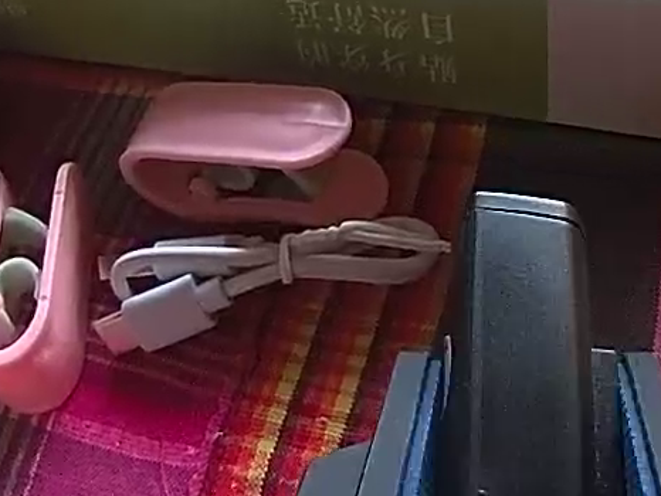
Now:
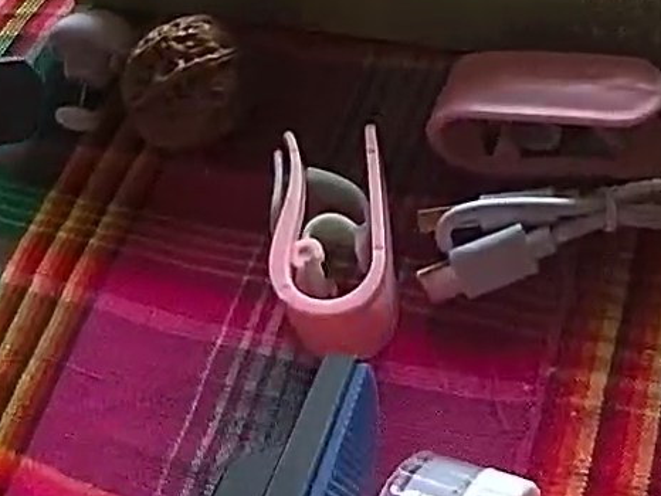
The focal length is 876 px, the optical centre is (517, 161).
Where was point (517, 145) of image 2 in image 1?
[212, 184]
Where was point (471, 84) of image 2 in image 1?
[159, 120]
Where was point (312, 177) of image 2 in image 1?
[10, 219]
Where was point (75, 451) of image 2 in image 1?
out of view
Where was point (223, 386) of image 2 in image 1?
out of view
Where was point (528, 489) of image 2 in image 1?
out of view
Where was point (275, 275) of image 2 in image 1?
out of view
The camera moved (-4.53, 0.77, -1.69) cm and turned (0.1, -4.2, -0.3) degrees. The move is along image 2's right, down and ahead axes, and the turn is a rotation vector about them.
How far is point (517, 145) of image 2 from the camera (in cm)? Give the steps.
Same point in image 1: (212, 184)
Lens distortion: too large to triangulate
Depth by eye ≈ 17.4 cm
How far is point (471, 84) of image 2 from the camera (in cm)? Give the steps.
Same point in image 1: (159, 120)
Lens distortion: too large to triangulate
Depth by eye ≈ 17.3 cm
